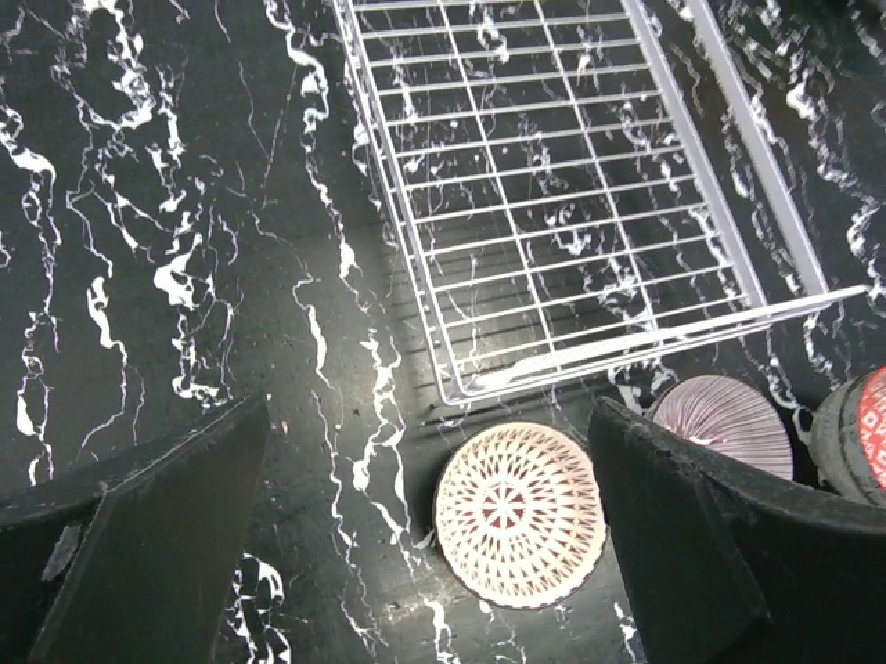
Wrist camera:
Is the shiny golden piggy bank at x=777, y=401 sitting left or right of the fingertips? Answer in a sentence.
I can't see the shiny golden piggy bank here.
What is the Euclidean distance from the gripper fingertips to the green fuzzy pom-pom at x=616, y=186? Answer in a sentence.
I don't see any green fuzzy pom-pom in this image.
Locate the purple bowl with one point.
x=723, y=422
